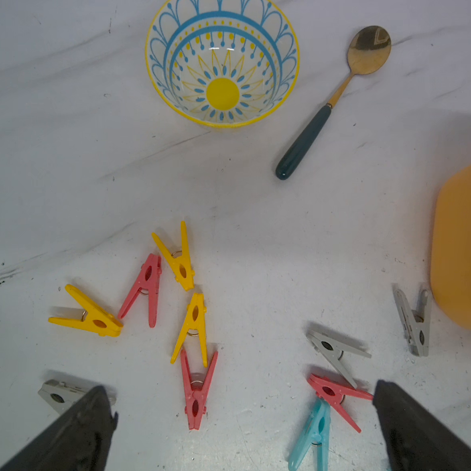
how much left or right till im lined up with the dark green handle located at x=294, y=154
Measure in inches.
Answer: 2.2 in right
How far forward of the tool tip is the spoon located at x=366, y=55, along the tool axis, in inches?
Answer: 10.1 in
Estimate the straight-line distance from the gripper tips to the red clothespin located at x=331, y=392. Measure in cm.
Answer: 17.0 cm
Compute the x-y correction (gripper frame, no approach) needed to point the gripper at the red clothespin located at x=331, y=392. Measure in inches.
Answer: 3.3 in right, 4.7 in down
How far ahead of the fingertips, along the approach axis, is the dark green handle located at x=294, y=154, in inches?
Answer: 7.6 in
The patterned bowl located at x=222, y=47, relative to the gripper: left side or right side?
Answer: left
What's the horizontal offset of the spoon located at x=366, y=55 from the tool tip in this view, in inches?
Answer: 5.2 in right
